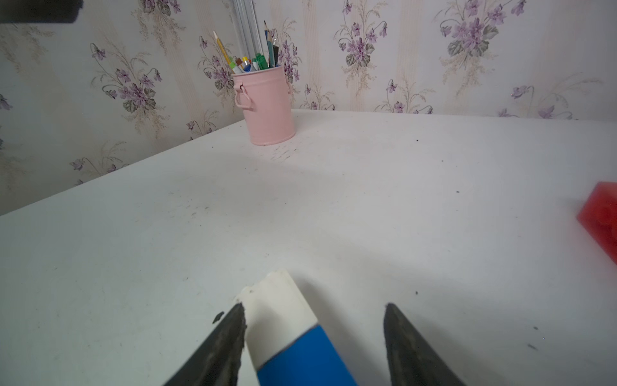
depth at the surface at (75, 333): 144 mm
the surface at (227, 142) distance from lens: 433 mm
deeper of the surface at (85, 100) and the surface at (406, 321): the surface at (85, 100)
